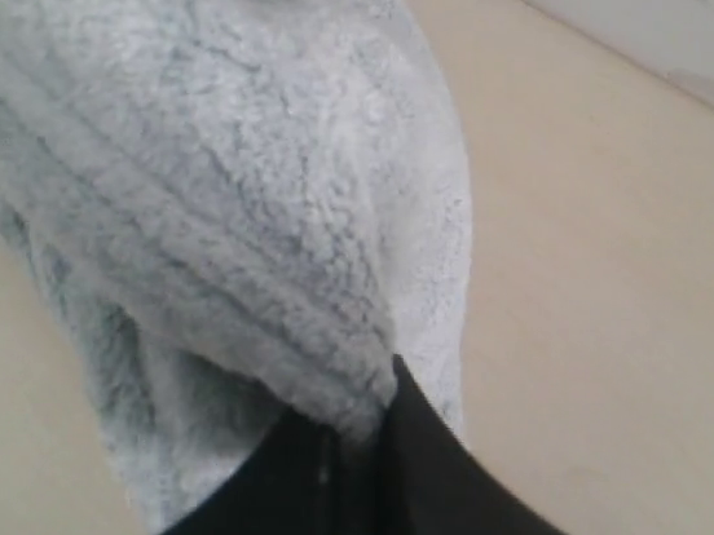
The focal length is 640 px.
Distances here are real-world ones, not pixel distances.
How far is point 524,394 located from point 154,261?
0.110 metres

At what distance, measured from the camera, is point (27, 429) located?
0.193m

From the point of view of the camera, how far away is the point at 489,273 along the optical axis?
0.622 feet

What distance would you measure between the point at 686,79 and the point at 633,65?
16 millimetres

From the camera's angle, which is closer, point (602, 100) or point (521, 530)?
point (521, 530)

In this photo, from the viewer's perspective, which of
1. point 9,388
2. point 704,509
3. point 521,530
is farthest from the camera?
point 9,388

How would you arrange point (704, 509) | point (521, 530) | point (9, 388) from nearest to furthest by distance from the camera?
point (521, 530), point (704, 509), point (9, 388)

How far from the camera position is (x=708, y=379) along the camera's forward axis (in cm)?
17.3

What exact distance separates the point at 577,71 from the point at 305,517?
7.13 inches

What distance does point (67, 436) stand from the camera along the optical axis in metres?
0.191

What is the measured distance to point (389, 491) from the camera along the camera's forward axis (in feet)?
0.271

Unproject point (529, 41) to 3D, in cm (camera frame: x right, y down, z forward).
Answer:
(5.8, -7.6, 21.2)

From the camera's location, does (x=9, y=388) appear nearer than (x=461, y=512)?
No

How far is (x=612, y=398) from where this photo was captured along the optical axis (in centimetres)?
17.5

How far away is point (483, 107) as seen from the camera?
0.206m

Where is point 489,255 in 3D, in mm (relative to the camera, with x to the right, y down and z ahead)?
(40, -4, 191)

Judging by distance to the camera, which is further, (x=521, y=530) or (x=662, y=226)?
(x=662, y=226)

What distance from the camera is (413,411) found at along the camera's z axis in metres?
0.096

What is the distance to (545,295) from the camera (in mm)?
186

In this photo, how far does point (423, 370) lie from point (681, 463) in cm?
6.9

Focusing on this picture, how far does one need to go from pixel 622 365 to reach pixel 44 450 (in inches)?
6.54

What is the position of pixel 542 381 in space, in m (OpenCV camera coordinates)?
(0.051, 0.031, 0.179)

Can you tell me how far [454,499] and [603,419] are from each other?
0.376 ft
